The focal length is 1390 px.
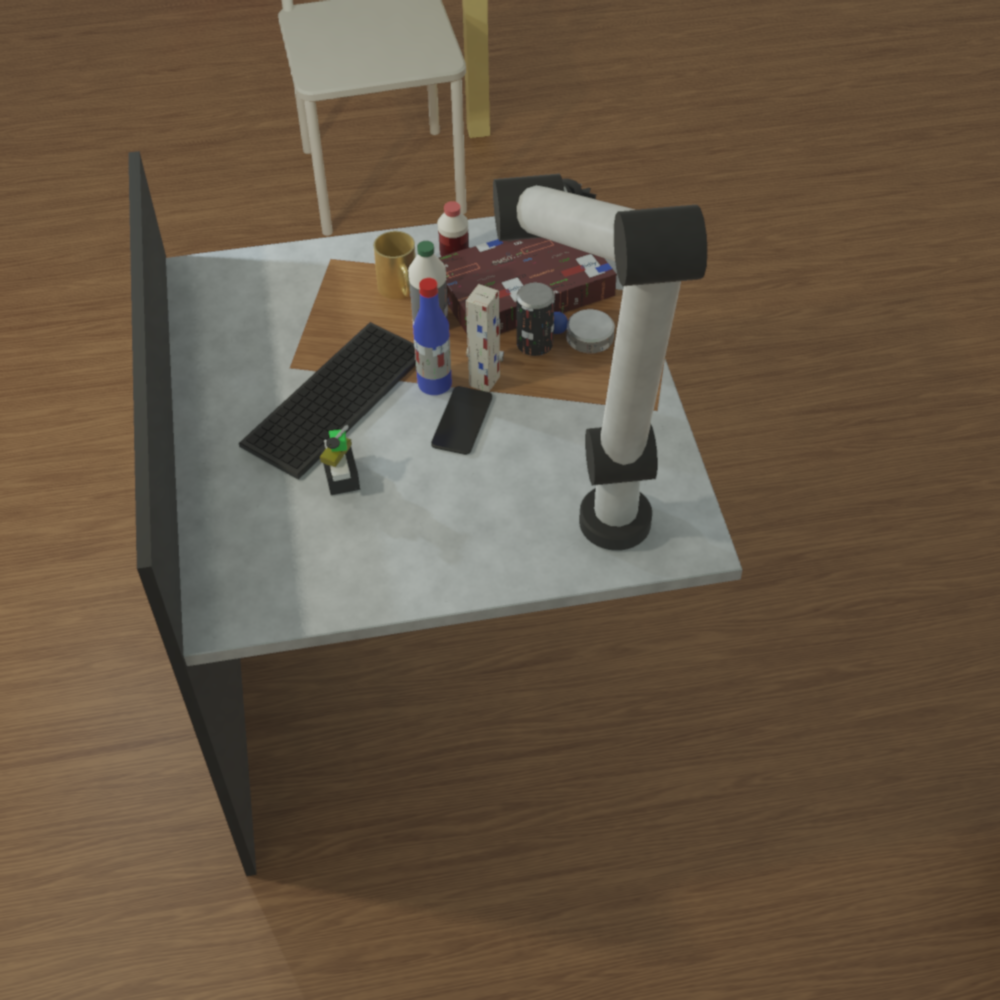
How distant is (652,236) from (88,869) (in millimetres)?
1748

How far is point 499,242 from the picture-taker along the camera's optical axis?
2.60 m

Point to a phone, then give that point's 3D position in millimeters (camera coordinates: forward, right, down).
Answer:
(461, 420), at (2373, -66, -136)

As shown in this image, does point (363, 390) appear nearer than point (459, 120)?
Yes

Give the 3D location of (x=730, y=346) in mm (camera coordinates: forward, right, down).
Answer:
(3550, 589, -392)

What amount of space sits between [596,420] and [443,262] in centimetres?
44.3

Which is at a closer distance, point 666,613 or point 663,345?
point 663,345

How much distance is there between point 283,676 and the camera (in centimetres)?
293.5

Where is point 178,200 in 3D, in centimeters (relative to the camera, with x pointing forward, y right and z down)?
(395.0, -91.4, -85.1)

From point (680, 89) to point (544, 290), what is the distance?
6.941ft

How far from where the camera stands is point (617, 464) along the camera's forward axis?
2065 mm

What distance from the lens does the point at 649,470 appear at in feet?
6.82

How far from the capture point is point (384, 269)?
2.53 m

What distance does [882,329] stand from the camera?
358.4 cm

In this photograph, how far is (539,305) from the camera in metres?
2.39

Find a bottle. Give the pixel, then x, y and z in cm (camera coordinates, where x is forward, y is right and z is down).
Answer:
[432,342], at (232.3, -11.3, -26.3)

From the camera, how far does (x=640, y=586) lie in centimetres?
216.2

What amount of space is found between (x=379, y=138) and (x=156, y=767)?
2.11 metres

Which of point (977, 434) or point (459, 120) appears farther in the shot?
point (459, 120)
